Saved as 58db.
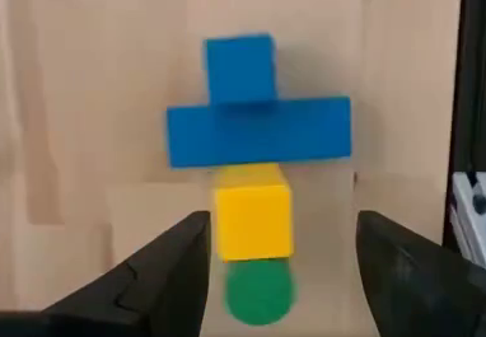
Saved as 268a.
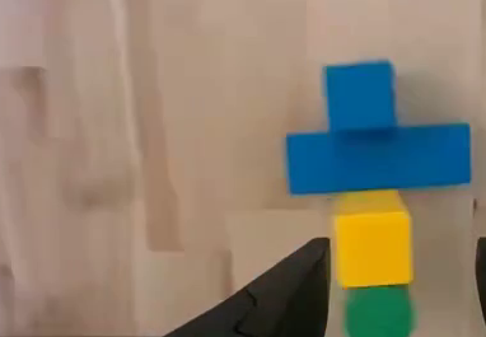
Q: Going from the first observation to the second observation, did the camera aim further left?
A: Yes
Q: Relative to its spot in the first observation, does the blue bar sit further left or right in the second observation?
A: Right
